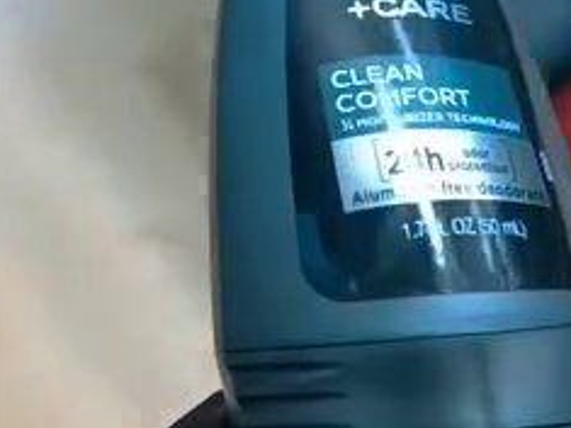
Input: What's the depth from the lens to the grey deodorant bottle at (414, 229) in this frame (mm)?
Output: 79 mm
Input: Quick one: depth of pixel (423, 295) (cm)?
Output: 7.6 cm
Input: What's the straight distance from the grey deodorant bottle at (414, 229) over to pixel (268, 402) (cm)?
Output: 2.3 cm
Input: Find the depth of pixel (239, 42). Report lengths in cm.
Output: 9.3 cm
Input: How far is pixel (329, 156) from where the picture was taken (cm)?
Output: 8.3 cm
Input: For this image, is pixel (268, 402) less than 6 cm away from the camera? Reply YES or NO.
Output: NO
